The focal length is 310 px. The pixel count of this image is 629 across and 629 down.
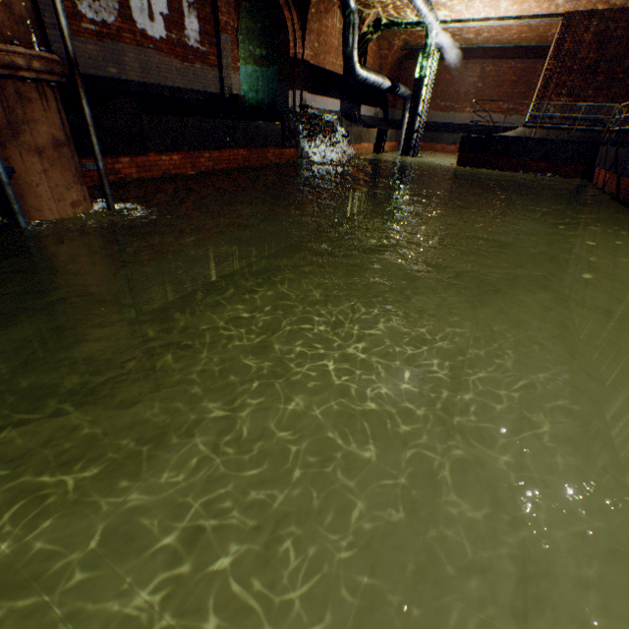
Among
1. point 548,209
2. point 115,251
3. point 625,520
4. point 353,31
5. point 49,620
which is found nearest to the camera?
point 49,620

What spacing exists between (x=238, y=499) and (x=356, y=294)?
310 inches

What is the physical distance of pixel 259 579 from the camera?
4.36m

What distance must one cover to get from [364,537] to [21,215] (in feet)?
20.6

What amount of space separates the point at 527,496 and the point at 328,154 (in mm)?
13285

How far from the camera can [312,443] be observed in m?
6.24

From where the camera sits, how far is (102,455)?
5453mm

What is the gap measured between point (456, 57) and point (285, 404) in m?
26.9

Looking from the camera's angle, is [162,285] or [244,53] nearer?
[162,285]

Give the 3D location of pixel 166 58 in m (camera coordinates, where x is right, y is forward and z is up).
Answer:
(-4.07, 8.66, 7.05)

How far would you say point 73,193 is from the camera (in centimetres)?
408

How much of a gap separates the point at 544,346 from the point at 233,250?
939 centimetres

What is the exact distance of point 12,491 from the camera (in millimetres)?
4801

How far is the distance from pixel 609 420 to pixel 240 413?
7.00 m

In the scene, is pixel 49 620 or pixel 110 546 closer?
pixel 49 620

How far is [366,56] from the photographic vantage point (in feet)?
60.6

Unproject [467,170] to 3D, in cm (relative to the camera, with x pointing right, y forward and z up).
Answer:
(702, 1445, 662)

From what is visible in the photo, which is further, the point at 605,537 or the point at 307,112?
the point at 307,112

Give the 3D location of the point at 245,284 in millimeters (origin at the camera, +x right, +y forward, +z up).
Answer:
(-2275, 10328, 984)

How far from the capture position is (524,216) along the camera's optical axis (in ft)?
46.4

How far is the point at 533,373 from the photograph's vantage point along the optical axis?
7.59 metres

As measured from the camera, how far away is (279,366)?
7.90 meters

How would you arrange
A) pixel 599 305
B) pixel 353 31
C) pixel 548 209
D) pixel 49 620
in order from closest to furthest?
pixel 49 620 → pixel 599 305 → pixel 353 31 → pixel 548 209
